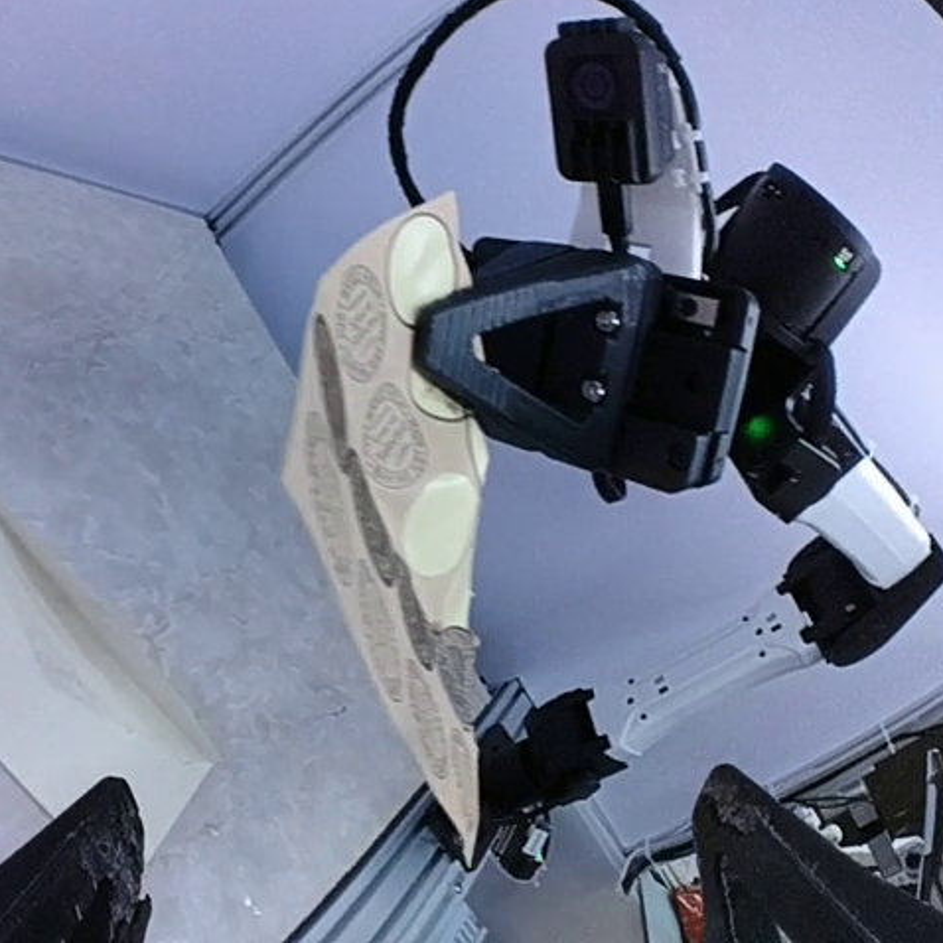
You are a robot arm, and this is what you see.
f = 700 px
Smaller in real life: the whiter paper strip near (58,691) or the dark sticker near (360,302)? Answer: dark sticker
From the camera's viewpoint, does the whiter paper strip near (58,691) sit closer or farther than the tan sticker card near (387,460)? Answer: farther
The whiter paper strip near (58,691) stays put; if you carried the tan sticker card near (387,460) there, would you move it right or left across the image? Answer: left
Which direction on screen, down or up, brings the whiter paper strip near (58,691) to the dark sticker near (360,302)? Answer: up
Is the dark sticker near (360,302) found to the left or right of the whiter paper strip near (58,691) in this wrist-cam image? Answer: right
